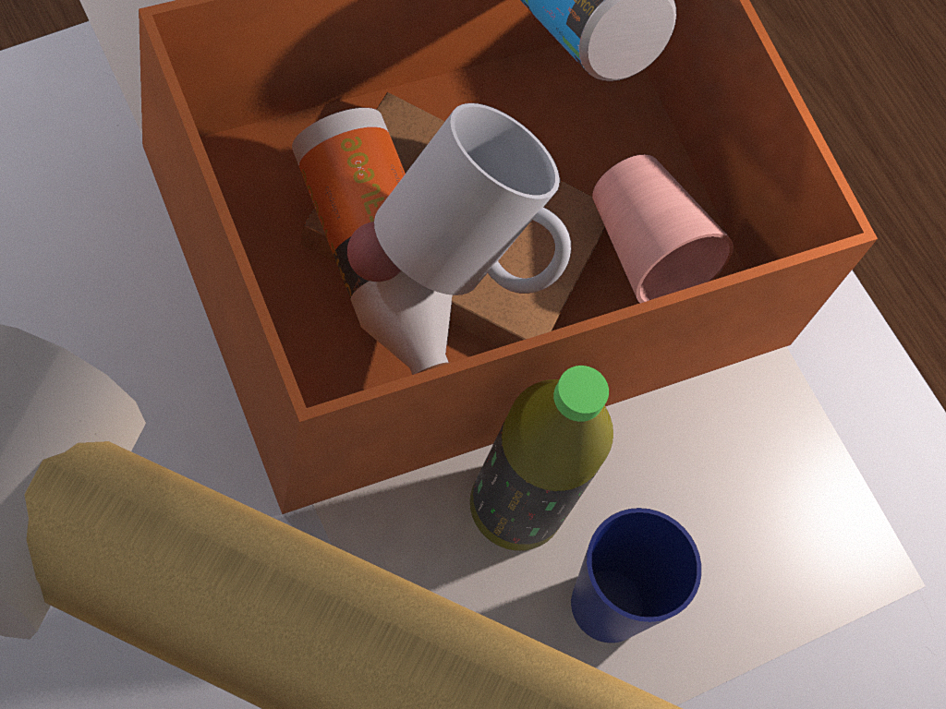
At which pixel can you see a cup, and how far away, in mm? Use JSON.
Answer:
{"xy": [635, 575], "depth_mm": 1138}

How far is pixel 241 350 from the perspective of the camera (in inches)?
42.84

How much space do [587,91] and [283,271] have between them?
0.288 metres

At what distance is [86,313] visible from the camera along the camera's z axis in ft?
3.822

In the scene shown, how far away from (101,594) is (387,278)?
0.482 metres

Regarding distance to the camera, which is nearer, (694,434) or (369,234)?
(369,234)

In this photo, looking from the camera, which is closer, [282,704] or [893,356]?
[282,704]

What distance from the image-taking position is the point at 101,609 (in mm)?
646

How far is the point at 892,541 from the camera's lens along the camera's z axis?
119.4cm

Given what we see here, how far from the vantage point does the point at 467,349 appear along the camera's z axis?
119.8 cm

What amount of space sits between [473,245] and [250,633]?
0.461 metres

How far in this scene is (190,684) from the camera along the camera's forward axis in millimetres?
1073

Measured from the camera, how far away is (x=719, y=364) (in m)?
1.217

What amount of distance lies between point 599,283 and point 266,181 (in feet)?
0.838

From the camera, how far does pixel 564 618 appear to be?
113.2cm

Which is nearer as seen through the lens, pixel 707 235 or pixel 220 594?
pixel 220 594

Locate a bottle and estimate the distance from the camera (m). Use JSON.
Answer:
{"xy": [351, 199], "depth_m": 1.132}

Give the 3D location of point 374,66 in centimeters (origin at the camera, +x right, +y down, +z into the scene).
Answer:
(-7.3, -21.3, 124.0)

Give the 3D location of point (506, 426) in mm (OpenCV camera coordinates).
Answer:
(21, 44, 1028)
